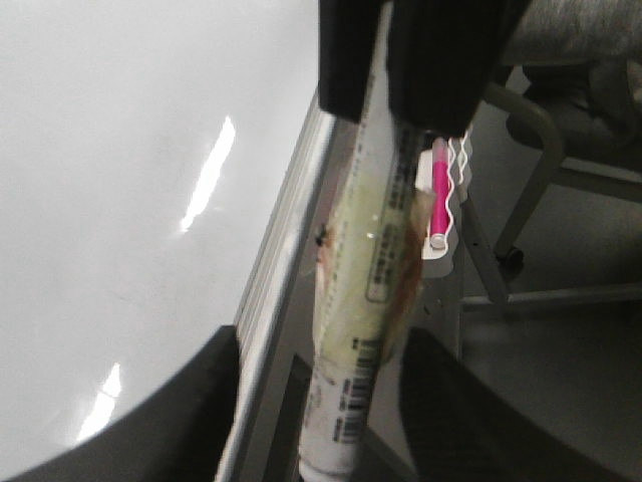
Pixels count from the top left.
Figure out whether the pink pen at pixel (x=439, y=220) lies left or right of the hand. Tell me briefly.

right

Tell me the along-axis distance from the gripper's tips to the pink pen at pixel (x=439, y=220). Give it in inches. A rough figure will do. Tell me briefly.

12 inches forward.

